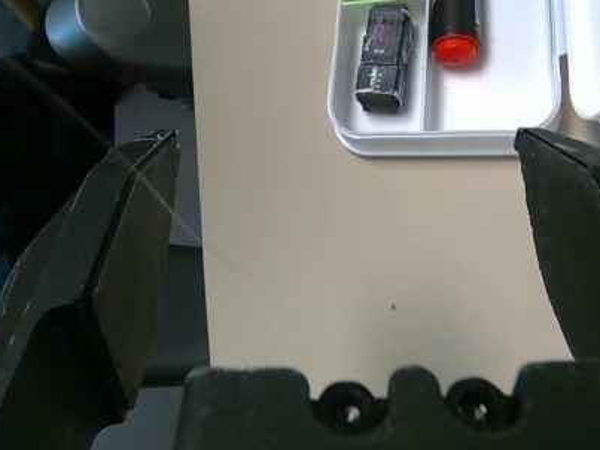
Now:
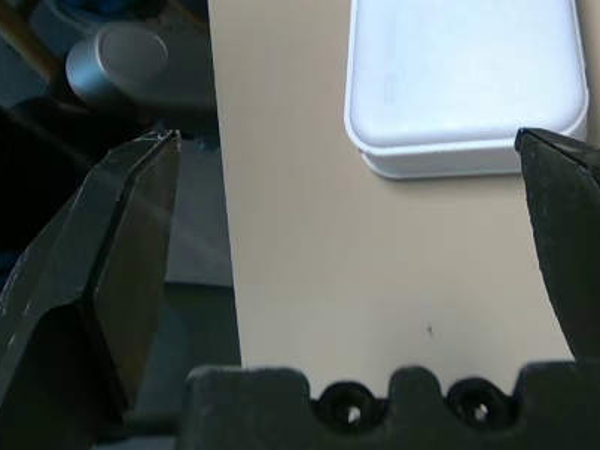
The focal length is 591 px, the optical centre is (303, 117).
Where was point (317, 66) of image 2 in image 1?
[295, 38]
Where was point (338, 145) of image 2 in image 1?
[317, 121]
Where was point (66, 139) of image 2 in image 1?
[43, 97]
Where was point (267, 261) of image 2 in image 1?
[236, 235]
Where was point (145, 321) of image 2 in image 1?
on the gripper
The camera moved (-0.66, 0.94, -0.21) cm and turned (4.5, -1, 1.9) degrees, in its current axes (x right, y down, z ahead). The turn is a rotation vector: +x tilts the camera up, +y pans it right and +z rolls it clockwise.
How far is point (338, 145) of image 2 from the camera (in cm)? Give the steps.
Same point in image 1: (317, 121)
Lens distortion: small
With the camera's turn undone = (317, 121) rotated by (-4.5, 1, -1.9) degrees = (328, 167)
Disparity in y = 167 − 145 = 22 px
Pixels from centre = 167 − 117 = 50 px
Depth = (focal length × move down − pixels from centre × move ahead) / disparity = (591 × 0.94 − 50 × (-0.21)) / 22 = (555.54 − (-10.5)) / 22 = 566.04 / 22 = 25.7 cm
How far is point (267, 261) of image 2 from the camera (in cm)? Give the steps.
Same point in image 1: (236, 235)
Lens distortion: small
With the camera's turn undone = (236, 235) rotated by (-4.5, 1, -1.9) degrees = (250, 286)
Disparity in y = 286 − 261 = 25 px
Pixels from centre = 286 − 117 = 169 px
Depth = (focal length × move down − pixels from centre × move ahead) / disparity = (591 × 0.94 − 169 × (-0.21)) / 25 = (555.54 − (-35.49)) / 25 = 591.03 / 25 = 23.6 cm
